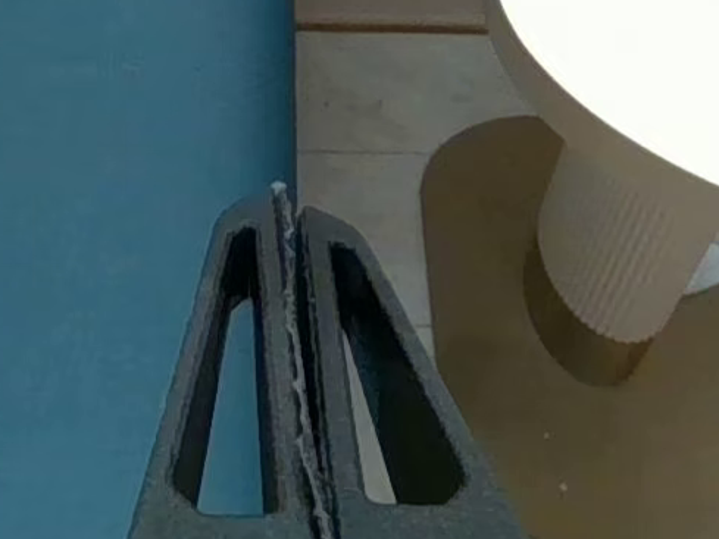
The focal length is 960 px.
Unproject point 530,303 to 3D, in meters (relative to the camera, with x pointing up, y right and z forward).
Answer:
(-0.039, 0.191, 1.164)

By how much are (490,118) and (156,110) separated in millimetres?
799

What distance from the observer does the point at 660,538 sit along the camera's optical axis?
1008 mm

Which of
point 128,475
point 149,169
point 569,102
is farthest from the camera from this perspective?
point 149,169

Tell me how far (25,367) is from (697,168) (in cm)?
42.4

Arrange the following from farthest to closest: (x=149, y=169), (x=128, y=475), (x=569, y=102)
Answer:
1. (x=149, y=169)
2. (x=128, y=475)
3. (x=569, y=102)

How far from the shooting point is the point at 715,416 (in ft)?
3.65

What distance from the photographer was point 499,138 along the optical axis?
138.0 centimetres

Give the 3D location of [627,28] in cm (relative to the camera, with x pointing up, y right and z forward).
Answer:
(10.0, 10.8, 42.2)

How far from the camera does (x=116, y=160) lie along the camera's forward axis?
2.446ft

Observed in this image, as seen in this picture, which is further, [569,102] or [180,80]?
[180,80]

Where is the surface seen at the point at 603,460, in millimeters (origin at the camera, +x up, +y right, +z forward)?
(-199, 247, 1058)

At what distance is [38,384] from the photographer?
59.5 centimetres

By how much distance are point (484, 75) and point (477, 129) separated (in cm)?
21.4

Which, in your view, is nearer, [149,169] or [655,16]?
[655,16]

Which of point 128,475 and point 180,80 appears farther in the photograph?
point 180,80

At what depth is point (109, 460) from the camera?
1.857 feet

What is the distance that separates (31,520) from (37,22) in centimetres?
51.3

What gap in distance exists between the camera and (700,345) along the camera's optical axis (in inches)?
46.30

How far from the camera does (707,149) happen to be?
0.37 m

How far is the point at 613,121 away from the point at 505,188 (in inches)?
37.12

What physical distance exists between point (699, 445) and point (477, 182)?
43.2cm

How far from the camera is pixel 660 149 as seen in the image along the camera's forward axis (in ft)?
1.21
